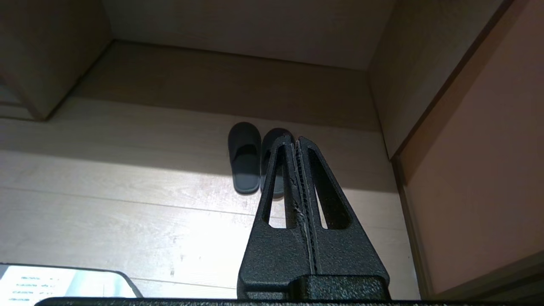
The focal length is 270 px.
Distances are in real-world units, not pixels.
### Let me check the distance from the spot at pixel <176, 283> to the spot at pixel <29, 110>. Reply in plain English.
Roughly 732 millimetres in a straight line.

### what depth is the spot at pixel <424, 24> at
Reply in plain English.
Its depth is about 813 millimetres.

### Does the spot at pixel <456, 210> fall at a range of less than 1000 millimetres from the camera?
yep

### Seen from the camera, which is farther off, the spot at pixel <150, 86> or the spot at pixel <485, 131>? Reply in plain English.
It would be the spot at pixel <150, 86>.

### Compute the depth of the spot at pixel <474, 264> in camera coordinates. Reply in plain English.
Its depth is about 554 millimetres.

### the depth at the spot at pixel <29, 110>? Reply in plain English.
Somewhere near 862 millimetres.

